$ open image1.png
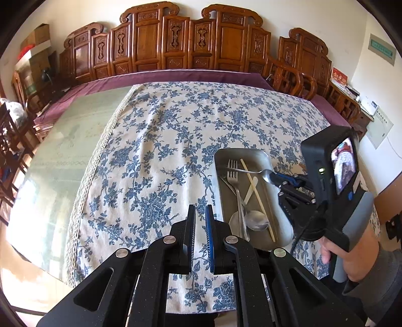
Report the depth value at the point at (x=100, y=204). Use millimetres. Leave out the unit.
275
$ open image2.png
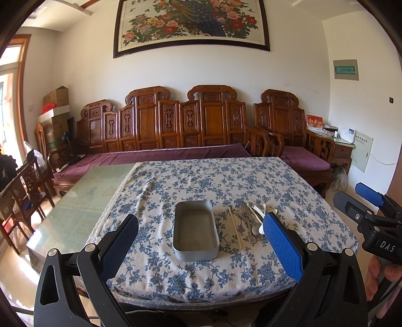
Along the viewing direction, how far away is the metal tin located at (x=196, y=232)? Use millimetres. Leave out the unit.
465
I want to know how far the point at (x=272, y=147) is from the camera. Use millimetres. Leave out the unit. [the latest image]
1198
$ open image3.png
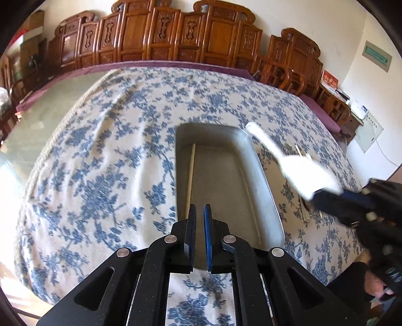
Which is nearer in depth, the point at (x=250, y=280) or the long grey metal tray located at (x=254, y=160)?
point at (x=250, y=280)
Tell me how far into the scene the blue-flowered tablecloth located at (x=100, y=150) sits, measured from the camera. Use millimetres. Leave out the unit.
241
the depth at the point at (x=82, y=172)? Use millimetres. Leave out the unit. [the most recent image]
207
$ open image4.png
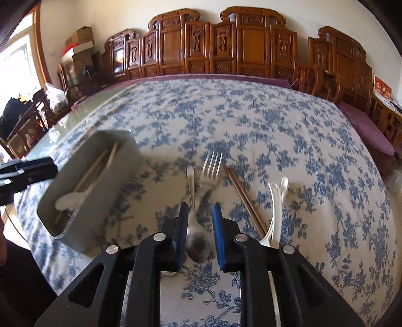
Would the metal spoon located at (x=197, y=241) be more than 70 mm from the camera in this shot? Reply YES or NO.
YES
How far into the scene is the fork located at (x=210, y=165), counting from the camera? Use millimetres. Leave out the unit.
241
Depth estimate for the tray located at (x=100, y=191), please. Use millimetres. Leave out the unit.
173
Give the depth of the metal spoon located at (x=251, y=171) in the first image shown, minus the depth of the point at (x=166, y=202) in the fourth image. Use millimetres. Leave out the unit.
137
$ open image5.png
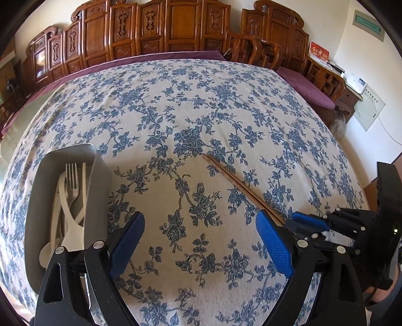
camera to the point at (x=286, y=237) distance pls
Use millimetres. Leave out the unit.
75
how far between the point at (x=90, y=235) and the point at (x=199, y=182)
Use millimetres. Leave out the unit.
152
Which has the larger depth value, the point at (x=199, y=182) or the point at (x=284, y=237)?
point at (x=199, y=182)
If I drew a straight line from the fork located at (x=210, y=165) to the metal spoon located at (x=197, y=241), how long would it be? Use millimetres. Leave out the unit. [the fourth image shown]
119
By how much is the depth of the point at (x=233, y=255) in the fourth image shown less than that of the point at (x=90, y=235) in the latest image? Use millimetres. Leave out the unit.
47
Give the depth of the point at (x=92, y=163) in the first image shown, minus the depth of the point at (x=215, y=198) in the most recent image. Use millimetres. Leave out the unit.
135
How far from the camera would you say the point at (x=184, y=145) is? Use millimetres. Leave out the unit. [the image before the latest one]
280
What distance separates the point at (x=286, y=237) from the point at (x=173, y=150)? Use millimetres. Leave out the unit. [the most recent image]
199
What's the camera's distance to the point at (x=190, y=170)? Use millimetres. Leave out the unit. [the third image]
247
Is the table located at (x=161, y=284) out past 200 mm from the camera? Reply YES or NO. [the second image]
YES
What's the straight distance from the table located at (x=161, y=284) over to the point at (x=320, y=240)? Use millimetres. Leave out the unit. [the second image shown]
512
